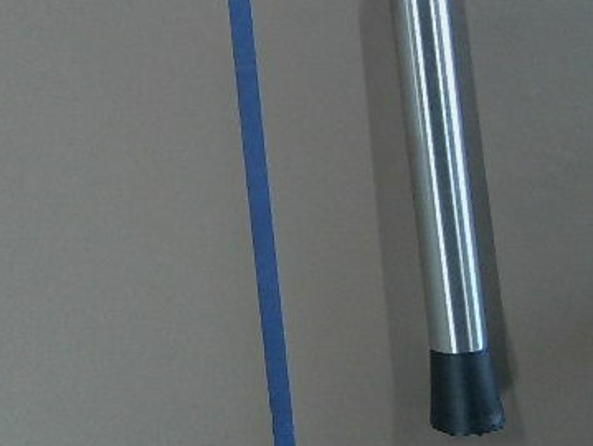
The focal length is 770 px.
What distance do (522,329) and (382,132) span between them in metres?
0.111

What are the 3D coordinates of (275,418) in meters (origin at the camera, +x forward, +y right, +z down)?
(0.354, -0.010, 0.089)

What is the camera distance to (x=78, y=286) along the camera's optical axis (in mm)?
341

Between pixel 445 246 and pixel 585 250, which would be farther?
pixel 585 250

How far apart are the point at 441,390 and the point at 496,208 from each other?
85 mm

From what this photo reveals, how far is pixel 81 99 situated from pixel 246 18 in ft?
0.268

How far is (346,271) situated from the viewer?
35.1 cm

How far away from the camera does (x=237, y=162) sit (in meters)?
0.343

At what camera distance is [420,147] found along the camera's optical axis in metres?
0.333

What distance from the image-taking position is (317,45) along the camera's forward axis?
341 mm

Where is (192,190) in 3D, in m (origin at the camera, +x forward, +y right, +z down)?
(0.342, -0.047, -0.014)

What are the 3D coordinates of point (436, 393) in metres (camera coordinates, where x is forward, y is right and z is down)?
(0.342, 0.061, 0.074)

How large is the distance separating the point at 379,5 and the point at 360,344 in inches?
6.02

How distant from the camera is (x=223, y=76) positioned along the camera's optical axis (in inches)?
13.34

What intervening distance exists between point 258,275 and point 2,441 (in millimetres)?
138

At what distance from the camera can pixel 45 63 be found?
0.332m

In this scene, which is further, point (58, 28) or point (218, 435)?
point (218, 435)

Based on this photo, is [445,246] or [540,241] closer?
[445,246]

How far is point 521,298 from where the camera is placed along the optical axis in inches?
14.12

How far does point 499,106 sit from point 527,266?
0.074 metres

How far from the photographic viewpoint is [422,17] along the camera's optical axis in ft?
1.077
